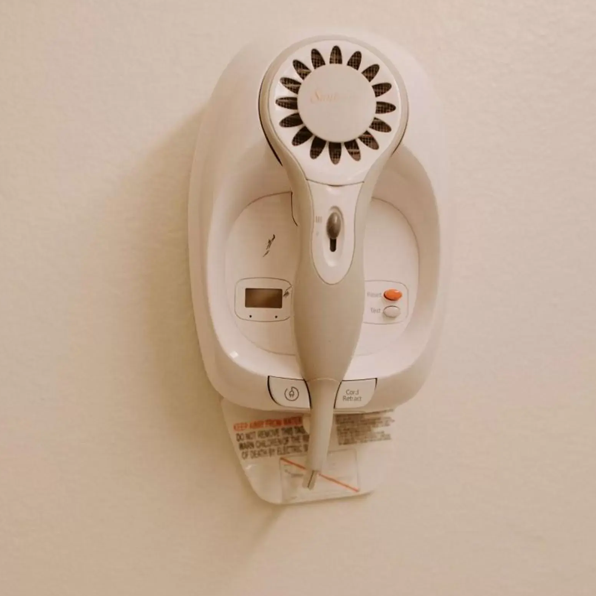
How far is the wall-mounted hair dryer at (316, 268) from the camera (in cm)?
63.9
